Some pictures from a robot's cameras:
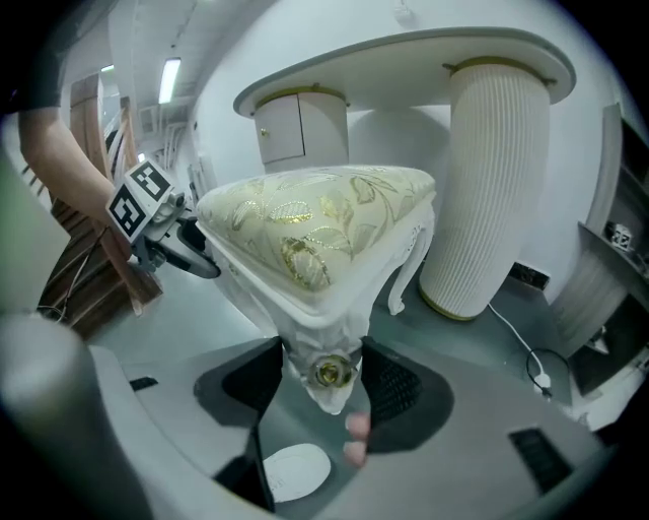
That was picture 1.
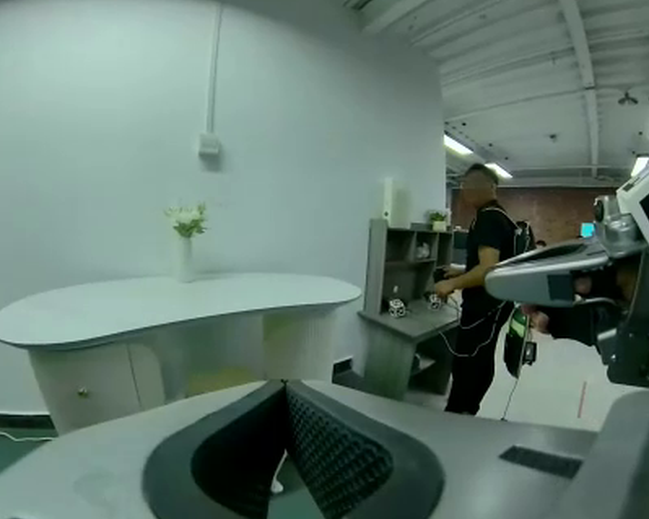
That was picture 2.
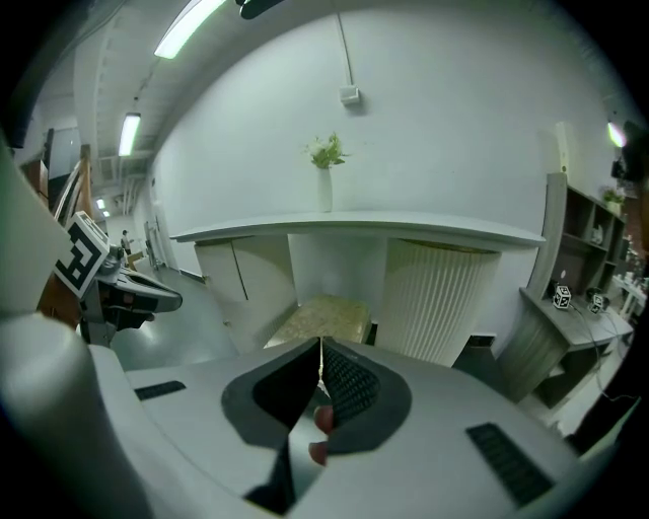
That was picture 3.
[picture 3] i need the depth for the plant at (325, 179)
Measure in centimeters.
56.3 cm.
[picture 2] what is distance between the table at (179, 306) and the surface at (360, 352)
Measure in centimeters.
136.0 cm.
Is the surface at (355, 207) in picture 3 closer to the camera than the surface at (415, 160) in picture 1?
No.
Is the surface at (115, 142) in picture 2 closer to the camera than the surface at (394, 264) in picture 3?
No.
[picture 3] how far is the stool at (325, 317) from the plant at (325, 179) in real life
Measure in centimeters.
51.7 cm.
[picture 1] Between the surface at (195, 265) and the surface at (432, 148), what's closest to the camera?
The surface at (195, 265).
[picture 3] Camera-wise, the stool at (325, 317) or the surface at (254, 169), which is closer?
The stool at (325, 317).
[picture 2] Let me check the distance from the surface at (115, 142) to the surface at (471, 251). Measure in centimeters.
173.4 cm.
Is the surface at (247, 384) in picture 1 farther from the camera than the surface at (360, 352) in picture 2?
No.
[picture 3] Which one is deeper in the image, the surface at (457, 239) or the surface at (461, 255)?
The surface at (461, 255).
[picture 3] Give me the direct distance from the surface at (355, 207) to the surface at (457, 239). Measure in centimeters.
58.3 cm.
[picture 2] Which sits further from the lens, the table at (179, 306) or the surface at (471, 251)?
The surface at (471, 251).
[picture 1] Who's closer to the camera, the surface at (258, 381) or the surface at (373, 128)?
The surface at (258, 381).
